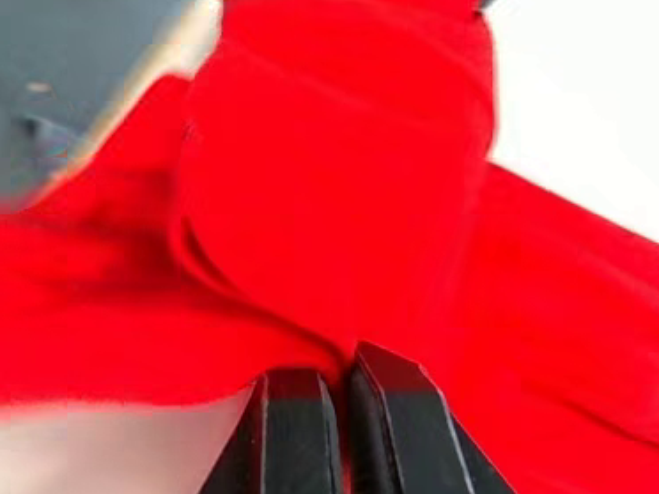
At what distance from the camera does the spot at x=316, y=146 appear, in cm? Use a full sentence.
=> The spot at x=316, y=146 has a depth from the camera of 11 cm.
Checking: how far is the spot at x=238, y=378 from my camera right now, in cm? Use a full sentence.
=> In this image, the depth of the spot at x=238, y=378 is roughly 9 cm.
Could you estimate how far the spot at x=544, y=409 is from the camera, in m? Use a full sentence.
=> The distance from the camera to the spot at x=544, y=409 is 0.19 m.
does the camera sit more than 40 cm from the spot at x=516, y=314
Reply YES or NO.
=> NO
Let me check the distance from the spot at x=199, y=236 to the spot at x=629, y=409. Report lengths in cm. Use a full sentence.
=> The actual distance between the spot at x=199, y=236 and the spot at x=629, y=409 is close to 15 cm.
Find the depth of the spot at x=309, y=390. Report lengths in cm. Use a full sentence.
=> The spot at x=309, y=390 has a depth from the camera of 8 cm.
